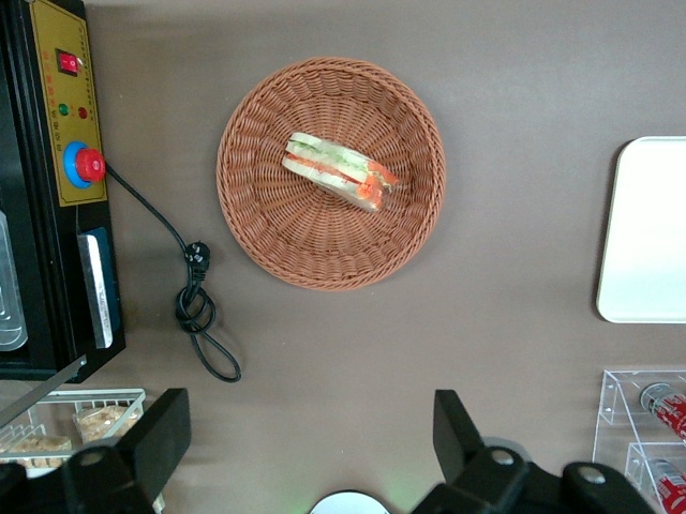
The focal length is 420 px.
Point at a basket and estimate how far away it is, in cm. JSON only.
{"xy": [313, 240], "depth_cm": 59.2}
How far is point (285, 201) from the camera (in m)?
0.58
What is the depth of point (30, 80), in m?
0.44
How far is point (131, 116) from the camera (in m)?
0.57
